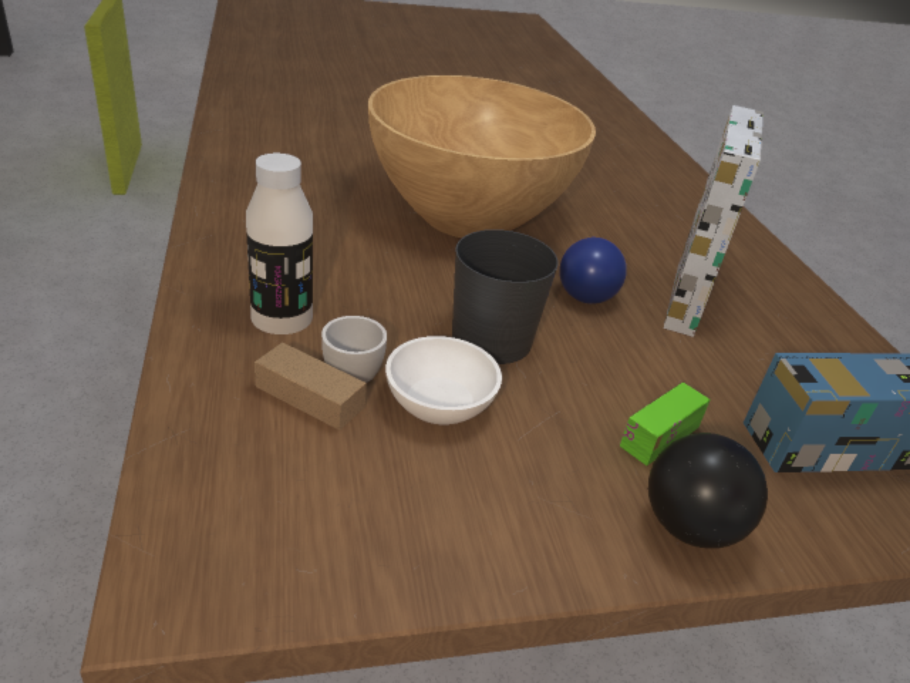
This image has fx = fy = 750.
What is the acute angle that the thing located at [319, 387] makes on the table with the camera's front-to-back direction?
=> 65°
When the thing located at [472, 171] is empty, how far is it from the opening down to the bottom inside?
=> 10.4 cm
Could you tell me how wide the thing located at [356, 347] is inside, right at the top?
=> 4.0 cm
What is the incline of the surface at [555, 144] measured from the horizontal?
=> 68°
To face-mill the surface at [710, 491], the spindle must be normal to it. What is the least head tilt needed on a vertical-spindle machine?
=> 49°
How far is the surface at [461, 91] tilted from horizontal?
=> 81°
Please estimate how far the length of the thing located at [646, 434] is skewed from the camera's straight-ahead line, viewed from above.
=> 43°
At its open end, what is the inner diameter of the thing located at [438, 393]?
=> 7.3 cm
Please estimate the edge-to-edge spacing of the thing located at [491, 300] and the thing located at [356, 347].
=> 6.0 cm
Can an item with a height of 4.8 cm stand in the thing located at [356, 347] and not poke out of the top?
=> no
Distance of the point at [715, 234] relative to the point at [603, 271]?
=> 9.1 cm
